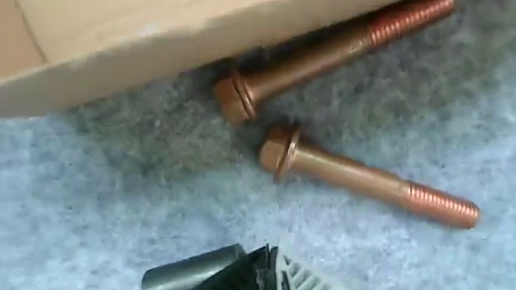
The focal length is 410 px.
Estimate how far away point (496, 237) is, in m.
0.141
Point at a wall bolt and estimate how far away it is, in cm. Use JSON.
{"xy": [337, 49], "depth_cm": 11.9}
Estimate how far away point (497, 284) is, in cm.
14.5
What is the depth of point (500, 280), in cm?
14.5
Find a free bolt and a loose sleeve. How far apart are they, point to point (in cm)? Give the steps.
Free bolt: pixel (367, 181), depth ~ 13.1 cm
Loose sleeve: pixel (188, 278), depth ~ 13.4 cm
Difference in the image plane ~ 6.6 cm
Depth difference = 13.4 - 13.1 = 0.3 cm
Straight-line distance = sqrt(difference in the image plane**2 + depth difference**2) = sqrt(6.6**2 + 0.3**2) = 6.6 cm
